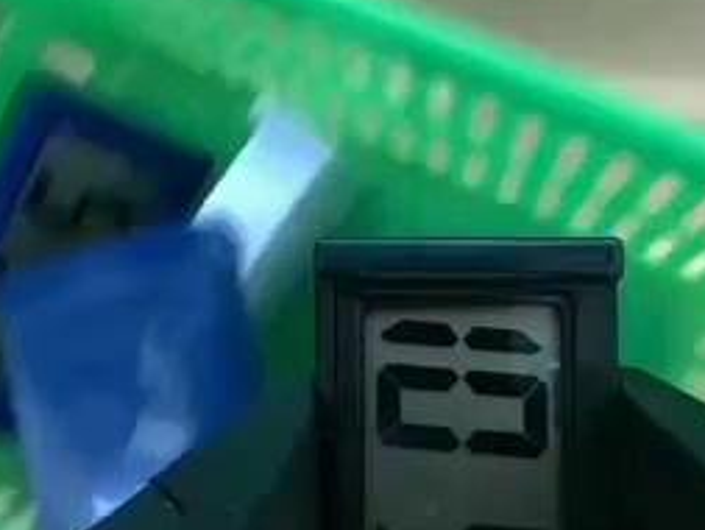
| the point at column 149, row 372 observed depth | 12.7cm |
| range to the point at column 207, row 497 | 7.2cm |
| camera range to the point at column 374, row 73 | 13.5cm |
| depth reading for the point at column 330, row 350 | 9.7cm |
